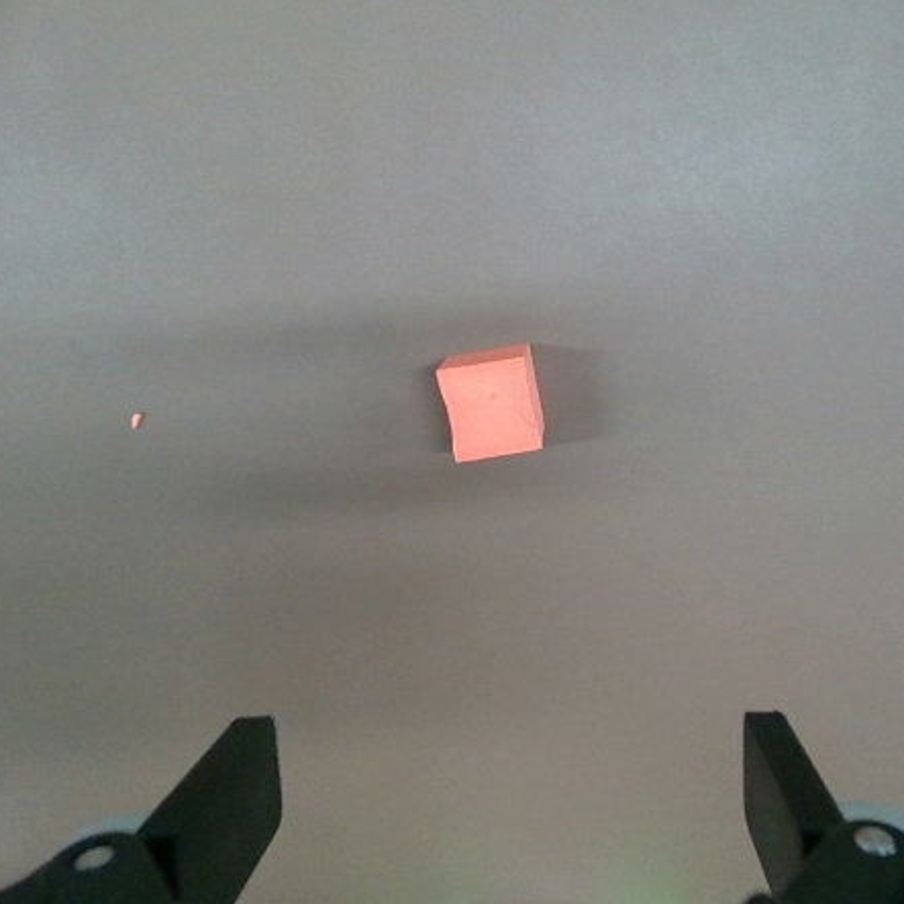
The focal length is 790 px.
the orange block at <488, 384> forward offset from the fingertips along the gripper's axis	35.3 cm.
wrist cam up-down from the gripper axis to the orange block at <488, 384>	5.4 cm up.
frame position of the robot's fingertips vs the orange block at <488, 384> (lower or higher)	Lower.
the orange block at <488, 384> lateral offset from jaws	3.4 cm to the left.
